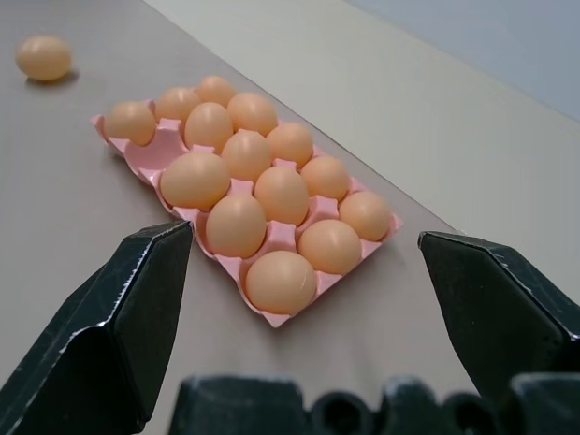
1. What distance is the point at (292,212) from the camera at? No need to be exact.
253 mm
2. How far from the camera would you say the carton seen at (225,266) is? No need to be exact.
221 mm
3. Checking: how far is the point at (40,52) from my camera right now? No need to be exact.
331 mm
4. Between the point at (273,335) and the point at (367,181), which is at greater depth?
the point at (367,181)
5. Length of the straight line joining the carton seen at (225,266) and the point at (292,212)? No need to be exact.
61 mm
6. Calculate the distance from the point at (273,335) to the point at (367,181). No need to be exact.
180 mm
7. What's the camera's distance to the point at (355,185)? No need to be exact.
293 mm
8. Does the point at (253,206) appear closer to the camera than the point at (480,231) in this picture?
yes
